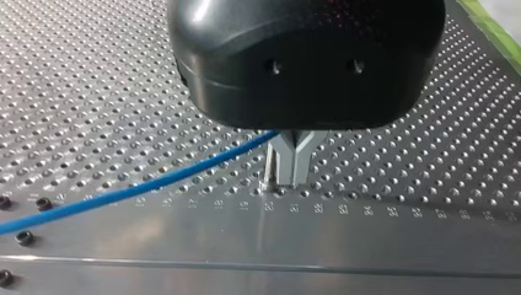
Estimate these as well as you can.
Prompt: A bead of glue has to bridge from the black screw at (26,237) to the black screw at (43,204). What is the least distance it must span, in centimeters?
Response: 2.1

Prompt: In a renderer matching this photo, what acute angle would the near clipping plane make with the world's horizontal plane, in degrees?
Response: 49

